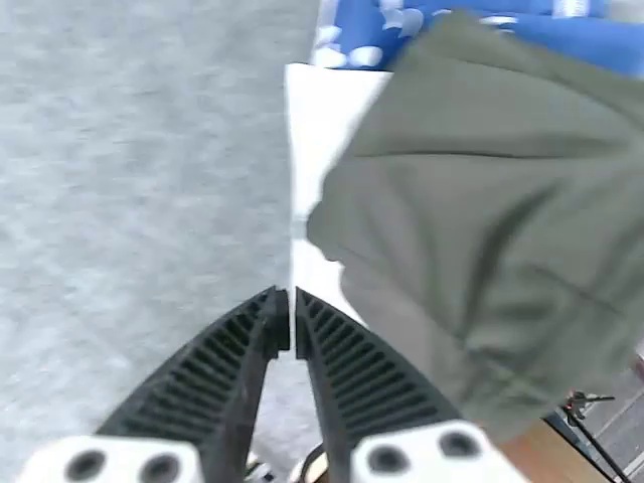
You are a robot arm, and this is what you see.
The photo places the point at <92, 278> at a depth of 10.4 inches.
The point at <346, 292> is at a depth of 10.0 inches.
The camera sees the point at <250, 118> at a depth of 10.0 inches.
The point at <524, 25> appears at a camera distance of 8.6 inches.
